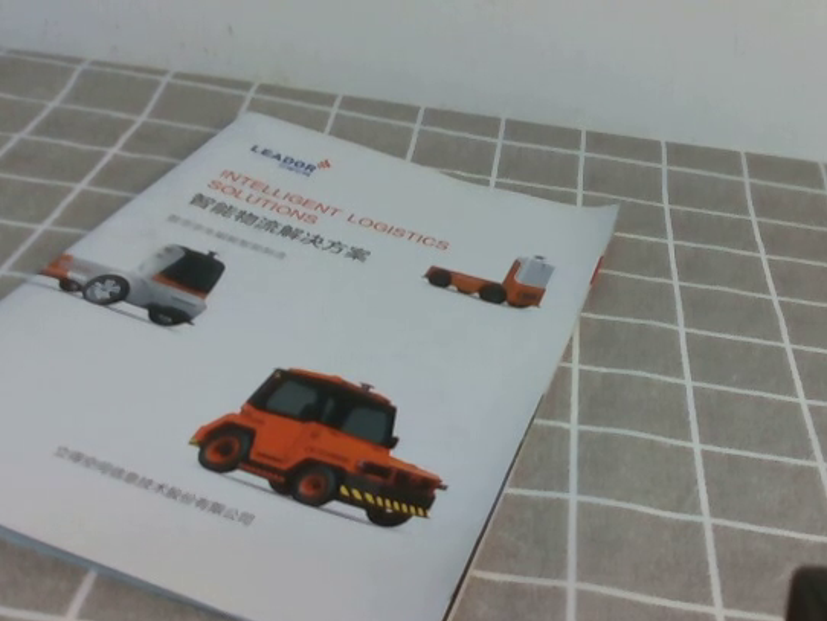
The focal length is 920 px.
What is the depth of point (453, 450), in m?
0.342
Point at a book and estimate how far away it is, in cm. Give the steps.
Pixel: (292, 359)
Edge pixels: (32, 274), (520, 446)
Apparent span = sqrt((520 - 32)^2 + (446 - 274)^2) = 517 px
True span ≈ 21.4 cm
Depth = focal length * true span / apparent span = 920 * 21.4 / 517 = 38.1 cm
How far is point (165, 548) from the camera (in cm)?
29.1
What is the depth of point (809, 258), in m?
0.498
